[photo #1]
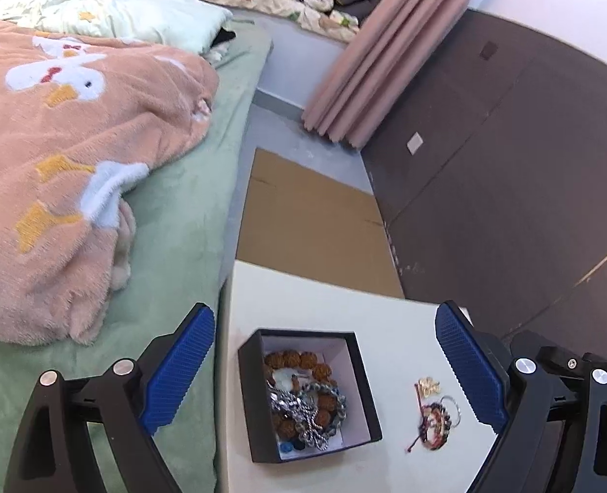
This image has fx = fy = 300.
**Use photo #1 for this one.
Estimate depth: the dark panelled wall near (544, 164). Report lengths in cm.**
The dark panelled wall near (544, 164) lies at roughly 71.1 centimetres from the camera.

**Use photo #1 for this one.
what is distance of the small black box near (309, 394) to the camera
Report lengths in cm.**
The estimated depth of the small black box near (309, 394) from the camera is 26.3 centimetres.

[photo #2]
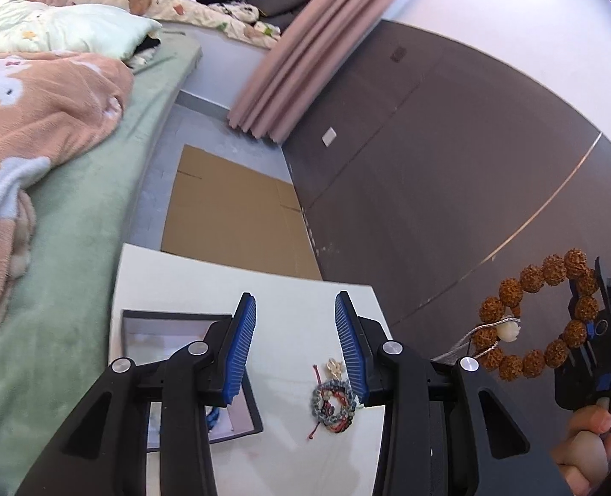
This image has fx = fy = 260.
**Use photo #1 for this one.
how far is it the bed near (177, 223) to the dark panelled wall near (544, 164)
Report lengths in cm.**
The Euclidean distance from the bed near (177, 223) to the dark panelled wall near (544, 164) measures 101.8 centimetres.

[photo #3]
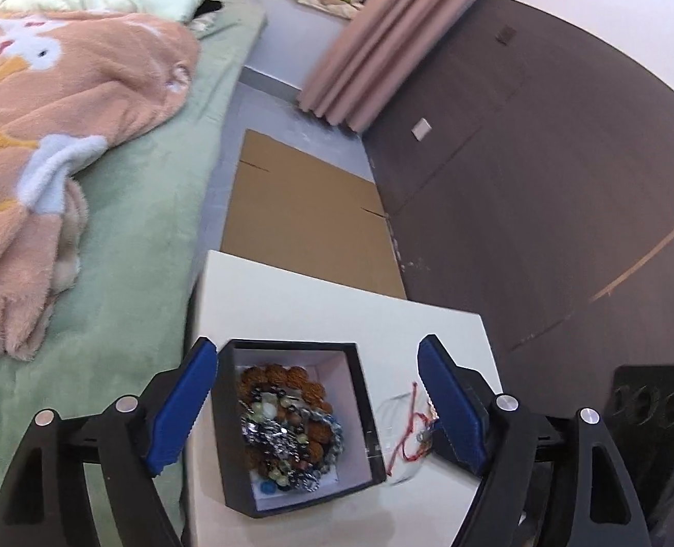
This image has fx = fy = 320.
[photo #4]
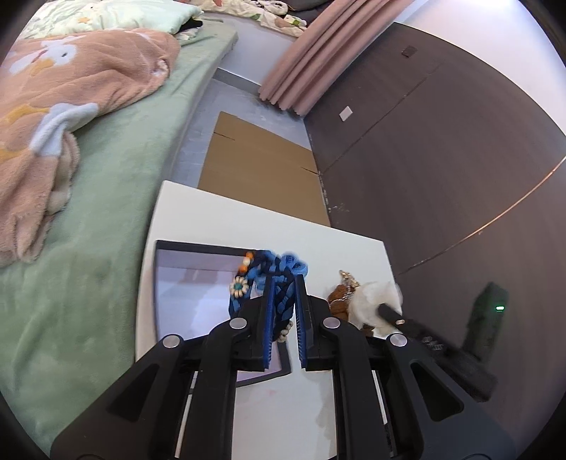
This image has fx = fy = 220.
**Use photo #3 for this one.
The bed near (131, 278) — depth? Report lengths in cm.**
The range from the camera to the bed near (131, 278) is 22.7 centimetres.

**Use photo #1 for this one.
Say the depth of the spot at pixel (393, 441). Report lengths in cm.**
From where the picture was taken, the spot at pixel (393, 441) is about 29.0 centimetres away.

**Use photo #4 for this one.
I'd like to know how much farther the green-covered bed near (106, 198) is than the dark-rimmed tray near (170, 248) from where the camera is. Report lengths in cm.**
The front-to-back separation from the dark-rimmed tray near (170, 248) back to the green-covered bed near (106, 198) is 2.8 centimetres.

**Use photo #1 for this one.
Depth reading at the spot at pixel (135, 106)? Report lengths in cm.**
The spot at pixel (135, 106) has a depth from the camera of 33.5 centimetres.

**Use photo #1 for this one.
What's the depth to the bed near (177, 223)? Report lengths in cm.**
Relative to the camera, the bed near (177, 223) sits at a depth of 34.7 centimetres.

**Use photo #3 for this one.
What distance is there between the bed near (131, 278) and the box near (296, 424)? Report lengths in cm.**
The real-world distance between the bed near (131, 278) and the box near (296, 424) is approximately 18.0 centimetres.

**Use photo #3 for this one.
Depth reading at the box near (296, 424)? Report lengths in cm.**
The box near (296, 424) has a depth from the camera of 21.4 centimetres.

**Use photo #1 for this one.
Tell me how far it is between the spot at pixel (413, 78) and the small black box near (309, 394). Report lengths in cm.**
The Euclidean distance from the spot at pixel (413, 78) to the small black box near (309, 394) measures 180.3 centimetres.

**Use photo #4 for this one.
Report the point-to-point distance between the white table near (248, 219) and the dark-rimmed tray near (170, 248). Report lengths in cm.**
The real-world distance between the white table near (248, 219) and the dark-rimmed tray near (170, 248) is approximately 13.8 centimetres.

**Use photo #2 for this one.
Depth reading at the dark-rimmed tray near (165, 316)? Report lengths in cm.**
The distance from the camera to the dark-rimmed tray near (165, 316) is 20.0 centimetres.

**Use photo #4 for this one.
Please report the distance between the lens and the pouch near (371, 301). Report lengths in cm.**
The pouch near (371, 301) sits 25.2 centimetres from the camera.

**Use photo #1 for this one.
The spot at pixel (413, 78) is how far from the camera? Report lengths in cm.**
The z-distance from the camera to the spot at pixel (413, 78) is 150.9 centimetres.

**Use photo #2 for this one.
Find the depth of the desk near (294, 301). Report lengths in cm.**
The camera's distance to the desk near (294, 301) comes out to 38.1 centimetres.

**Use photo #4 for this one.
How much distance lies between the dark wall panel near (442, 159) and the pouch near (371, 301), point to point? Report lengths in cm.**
The distance of the dark wall panel near (442, 159) from the pouch near (371, 301) is about 74.8 centimetres.

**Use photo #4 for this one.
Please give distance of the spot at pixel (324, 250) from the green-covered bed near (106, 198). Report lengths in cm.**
The spot at pixel (324, 250) and the green-covered bed near (106, 198) sit about 31.4 centimetres from each other.

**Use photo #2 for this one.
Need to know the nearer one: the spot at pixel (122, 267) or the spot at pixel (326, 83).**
Looking at the spot at pixel (122, 267) and the spot at pixel (326, 83), the camera sits closer to the spot at pixel (122, 267).

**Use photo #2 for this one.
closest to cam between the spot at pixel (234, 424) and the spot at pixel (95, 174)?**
Measured from the camera, the closer of the spot at pixel (234, 424) and the spot at pixel (95, 174) is the spot at pixel (234, 424).

